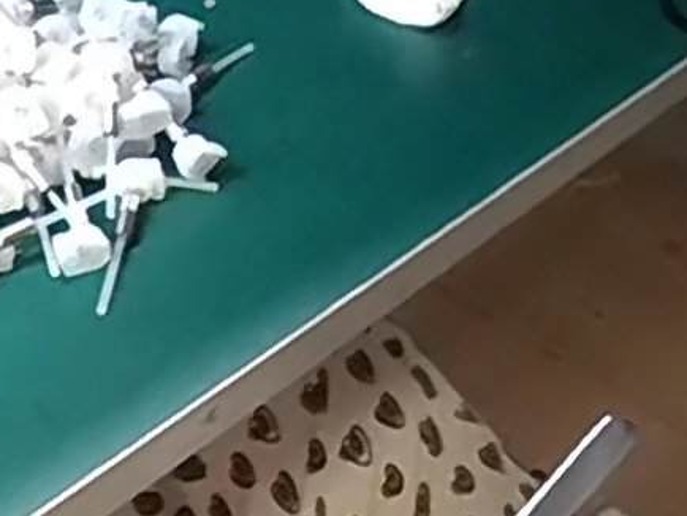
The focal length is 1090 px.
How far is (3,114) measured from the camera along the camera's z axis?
400mm

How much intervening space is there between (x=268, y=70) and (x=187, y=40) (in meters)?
0.039

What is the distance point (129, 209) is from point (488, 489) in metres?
0.221

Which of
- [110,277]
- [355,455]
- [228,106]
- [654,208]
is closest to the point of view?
[110,277]

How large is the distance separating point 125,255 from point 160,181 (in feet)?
0.116

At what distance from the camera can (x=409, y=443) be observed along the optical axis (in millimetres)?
506

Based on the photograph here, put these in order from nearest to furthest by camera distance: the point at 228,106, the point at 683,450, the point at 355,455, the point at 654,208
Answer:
the point at 228,106
the point at 355,455
the point at 683,450
the point at 654,208

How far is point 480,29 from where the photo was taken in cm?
50.8

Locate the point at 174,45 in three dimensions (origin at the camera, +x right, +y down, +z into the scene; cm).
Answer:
(-7.4, -9.3, 47.9)

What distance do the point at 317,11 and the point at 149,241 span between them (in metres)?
0.171

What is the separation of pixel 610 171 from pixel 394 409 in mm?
907

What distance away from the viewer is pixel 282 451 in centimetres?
51.4

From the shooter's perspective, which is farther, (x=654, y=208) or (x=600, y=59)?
(x=654, y=208)

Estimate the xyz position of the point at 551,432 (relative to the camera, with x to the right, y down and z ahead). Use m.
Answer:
(0.237, 0.200, 1.247)

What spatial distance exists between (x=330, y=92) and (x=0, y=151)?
0.149m

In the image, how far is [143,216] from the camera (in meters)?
0.407

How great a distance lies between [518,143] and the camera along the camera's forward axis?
0.449 metres

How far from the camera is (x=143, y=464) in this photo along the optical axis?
32.9cm

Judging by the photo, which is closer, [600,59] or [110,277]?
[110,277]

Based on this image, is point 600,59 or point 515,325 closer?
point 600,59

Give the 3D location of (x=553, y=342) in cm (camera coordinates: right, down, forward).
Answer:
(24.4, 9.9, 127.6)

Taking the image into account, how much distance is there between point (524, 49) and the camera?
493 millimetres

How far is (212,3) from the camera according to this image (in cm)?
52.8
